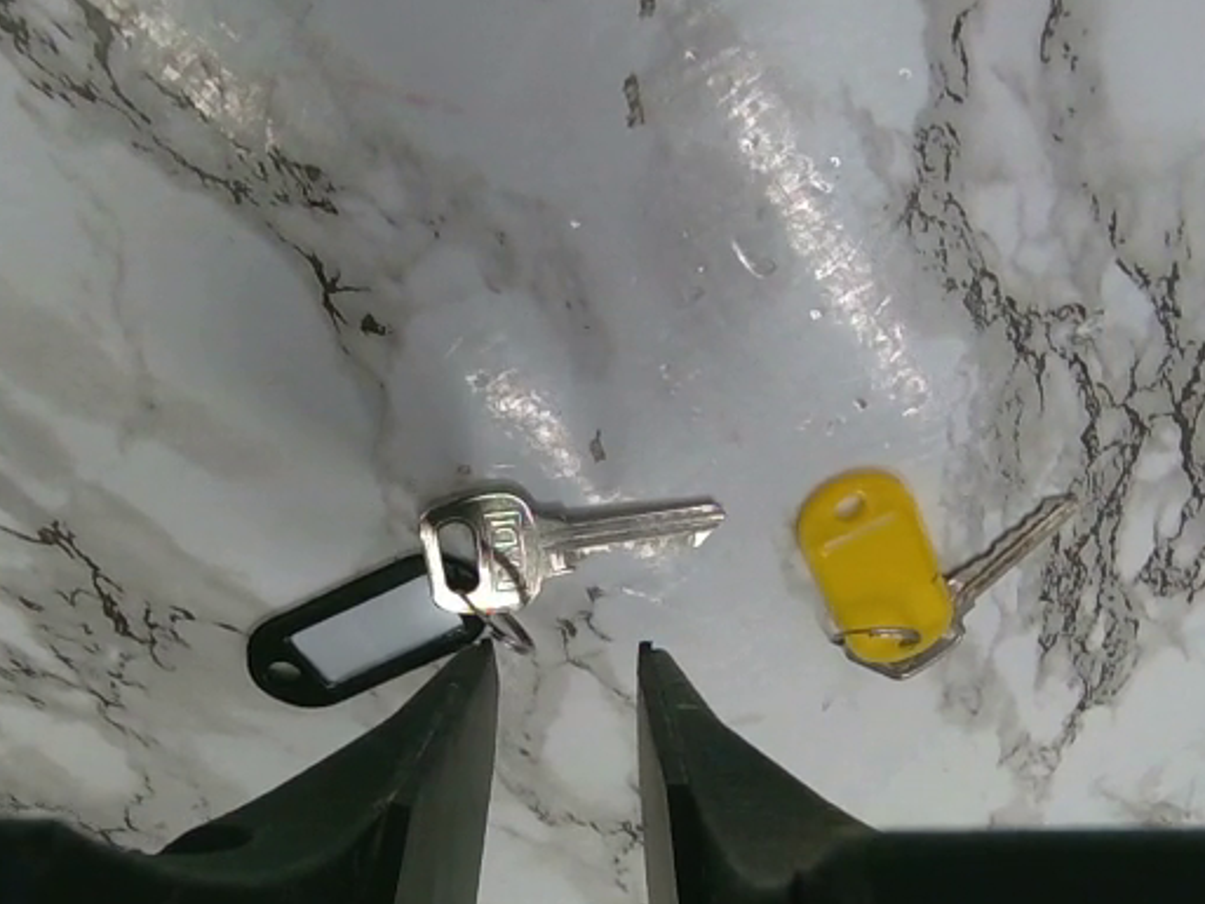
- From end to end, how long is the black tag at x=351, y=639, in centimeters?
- 3.7 centimeters.
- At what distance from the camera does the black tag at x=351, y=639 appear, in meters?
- 0.172 meters.
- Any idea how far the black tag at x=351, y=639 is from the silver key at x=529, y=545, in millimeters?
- 39 millimeters.
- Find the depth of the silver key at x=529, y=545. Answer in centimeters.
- 16.5 centimeters.
